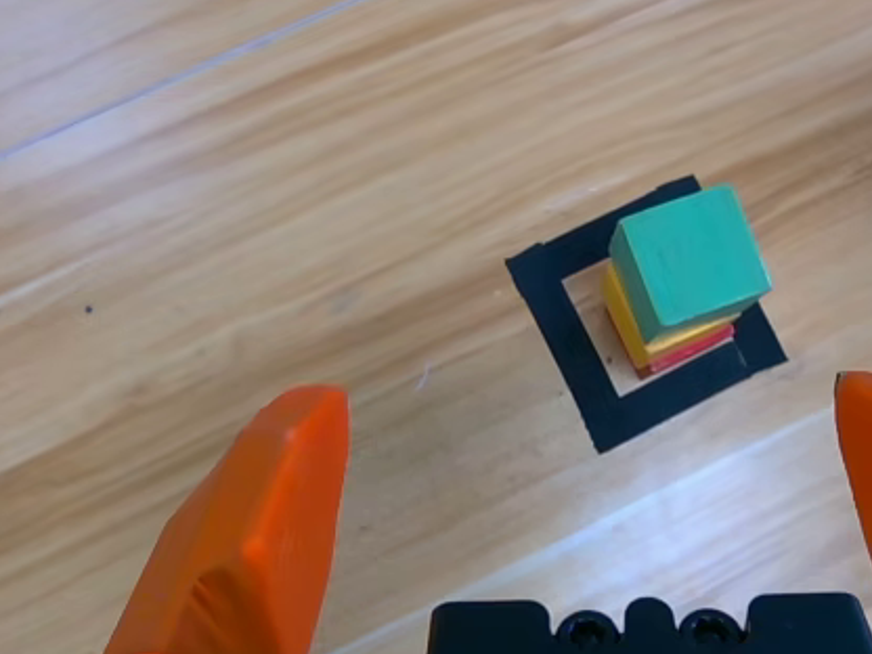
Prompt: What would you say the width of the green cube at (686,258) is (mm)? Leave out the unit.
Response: 51

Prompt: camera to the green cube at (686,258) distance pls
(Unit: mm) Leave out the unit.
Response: 303

